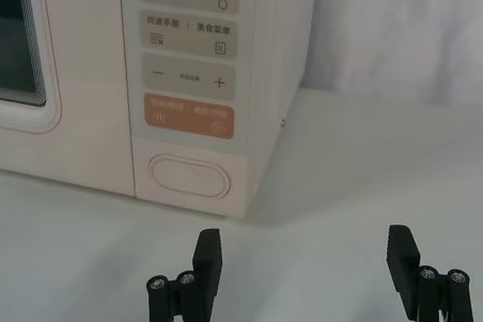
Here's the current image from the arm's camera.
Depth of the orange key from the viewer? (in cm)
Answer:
26 centimetres
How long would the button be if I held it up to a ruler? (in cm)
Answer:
6 centimetres
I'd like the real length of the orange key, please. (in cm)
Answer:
6 centimetres
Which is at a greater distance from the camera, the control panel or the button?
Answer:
the button
